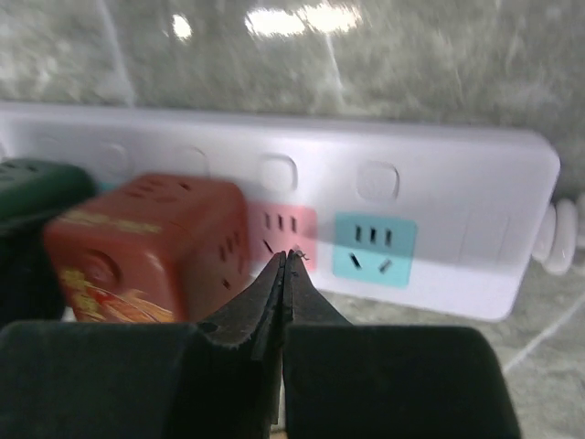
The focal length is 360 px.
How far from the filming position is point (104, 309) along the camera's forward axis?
131mm

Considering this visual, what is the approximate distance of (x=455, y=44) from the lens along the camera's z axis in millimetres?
139

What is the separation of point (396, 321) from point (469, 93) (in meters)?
0.130

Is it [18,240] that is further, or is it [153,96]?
[153,96]

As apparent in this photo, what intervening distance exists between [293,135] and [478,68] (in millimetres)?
78

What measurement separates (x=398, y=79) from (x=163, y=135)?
105 millimetres

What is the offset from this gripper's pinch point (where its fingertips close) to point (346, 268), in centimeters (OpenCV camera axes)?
(2.6, 0.4, 1.1)

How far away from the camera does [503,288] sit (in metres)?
0.145

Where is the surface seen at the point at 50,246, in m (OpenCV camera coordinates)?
(-0.087, 0.010, 0.125)

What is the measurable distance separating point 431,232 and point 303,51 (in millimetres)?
94

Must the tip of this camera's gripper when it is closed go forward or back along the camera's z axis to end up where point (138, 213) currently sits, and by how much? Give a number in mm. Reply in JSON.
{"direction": "back", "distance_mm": 20}

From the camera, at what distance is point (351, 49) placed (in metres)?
0.150

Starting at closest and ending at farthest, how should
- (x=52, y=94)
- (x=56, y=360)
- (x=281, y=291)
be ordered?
1. (x=56, y=360)
2. (x=281, y=291)
3. (x=52, y=94)

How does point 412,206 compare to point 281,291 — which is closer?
point 281,291

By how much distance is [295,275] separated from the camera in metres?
0.115

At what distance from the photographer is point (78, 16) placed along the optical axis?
178 millimetres

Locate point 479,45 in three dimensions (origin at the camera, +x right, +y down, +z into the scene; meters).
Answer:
(0.069, -0.066, 0.137)

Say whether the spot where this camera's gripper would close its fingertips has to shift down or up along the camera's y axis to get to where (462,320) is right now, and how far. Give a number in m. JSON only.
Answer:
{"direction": "down", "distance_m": 0.038}

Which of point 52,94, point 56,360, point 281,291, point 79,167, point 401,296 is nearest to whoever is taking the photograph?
point 56,360

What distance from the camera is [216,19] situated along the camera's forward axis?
160 mm

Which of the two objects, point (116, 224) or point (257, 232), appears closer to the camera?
point (116, 224)

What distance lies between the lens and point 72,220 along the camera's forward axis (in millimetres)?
126

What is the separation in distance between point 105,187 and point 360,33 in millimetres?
142

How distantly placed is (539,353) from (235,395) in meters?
0.203

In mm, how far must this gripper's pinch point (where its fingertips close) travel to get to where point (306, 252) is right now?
16

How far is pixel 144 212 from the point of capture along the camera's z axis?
13.0 centimetres

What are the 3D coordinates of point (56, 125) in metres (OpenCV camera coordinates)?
(-0.120, -0.045, 0.176)
